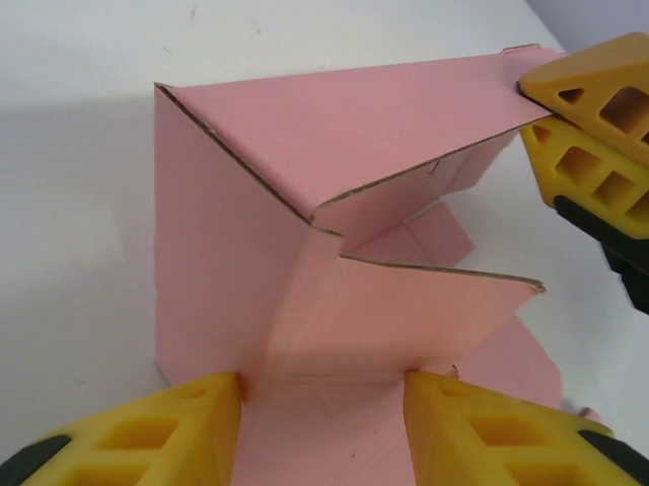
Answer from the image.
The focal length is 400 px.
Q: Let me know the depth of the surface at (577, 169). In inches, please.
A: 4.5
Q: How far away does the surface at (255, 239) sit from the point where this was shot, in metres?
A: 0.066
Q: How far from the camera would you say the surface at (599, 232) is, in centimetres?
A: 11.4
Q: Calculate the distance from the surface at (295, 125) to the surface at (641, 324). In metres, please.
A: 0.357
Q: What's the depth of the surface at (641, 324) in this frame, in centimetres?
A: 30.7
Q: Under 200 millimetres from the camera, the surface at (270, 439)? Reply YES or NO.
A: YES
